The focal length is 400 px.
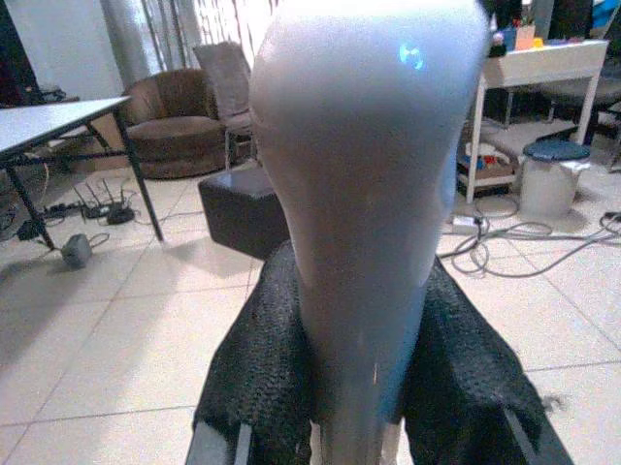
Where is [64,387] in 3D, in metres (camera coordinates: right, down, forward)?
(-0.684, 0.420, 1.084)

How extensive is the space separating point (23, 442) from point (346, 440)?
4.000 feet

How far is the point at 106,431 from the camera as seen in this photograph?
3.134 feet

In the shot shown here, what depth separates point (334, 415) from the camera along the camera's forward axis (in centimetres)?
6.9

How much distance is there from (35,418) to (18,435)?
4.6 centimetres

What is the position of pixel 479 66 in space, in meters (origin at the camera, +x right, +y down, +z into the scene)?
(0.027, -0.028, 0.064)

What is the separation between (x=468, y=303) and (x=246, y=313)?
0.038m

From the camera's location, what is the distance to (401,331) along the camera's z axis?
0.059m

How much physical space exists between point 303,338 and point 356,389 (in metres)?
0.012

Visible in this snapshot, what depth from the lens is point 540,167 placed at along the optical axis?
151.6 cm

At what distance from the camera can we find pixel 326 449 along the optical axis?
0.257ft

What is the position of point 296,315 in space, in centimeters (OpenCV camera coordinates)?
(-0.3, 1.3, 6.5)

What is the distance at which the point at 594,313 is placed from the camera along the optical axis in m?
1.132

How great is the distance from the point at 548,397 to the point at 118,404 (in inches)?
41.59

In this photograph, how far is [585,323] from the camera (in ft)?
3.615

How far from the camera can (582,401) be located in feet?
2.974

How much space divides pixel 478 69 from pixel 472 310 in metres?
0.040

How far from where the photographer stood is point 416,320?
6.0 centimetres
